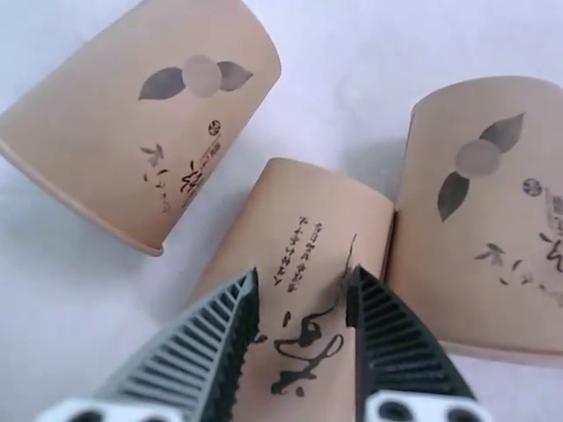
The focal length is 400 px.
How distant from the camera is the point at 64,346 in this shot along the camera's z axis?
0.166 meters

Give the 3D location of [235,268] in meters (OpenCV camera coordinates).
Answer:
(-0.011, 0.019, 0.120)

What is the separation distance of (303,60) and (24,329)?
0.516 feet

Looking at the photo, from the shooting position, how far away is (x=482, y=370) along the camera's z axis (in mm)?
162

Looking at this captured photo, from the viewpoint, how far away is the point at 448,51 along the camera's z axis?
0.151 meters

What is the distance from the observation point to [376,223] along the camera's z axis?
123 mm

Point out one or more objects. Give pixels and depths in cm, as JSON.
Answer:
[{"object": "paper cup", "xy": [317, 212], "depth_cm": 11.8}]

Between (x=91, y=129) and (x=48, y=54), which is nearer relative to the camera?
(x=91, y=129)

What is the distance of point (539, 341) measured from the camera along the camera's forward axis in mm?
96

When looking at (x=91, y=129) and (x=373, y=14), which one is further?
(x=373, y=14)

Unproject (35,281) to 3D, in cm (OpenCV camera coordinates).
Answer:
(-9.7, 3.1, 16.4)

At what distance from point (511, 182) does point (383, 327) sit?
0.174 ft

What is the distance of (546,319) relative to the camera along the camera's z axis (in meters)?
0.097

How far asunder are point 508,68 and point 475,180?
66 mm

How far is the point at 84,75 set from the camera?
0.350 feet

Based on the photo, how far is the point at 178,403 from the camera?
8.1 centimetres

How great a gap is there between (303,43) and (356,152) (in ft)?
0.152

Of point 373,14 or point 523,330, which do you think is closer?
point 523,330
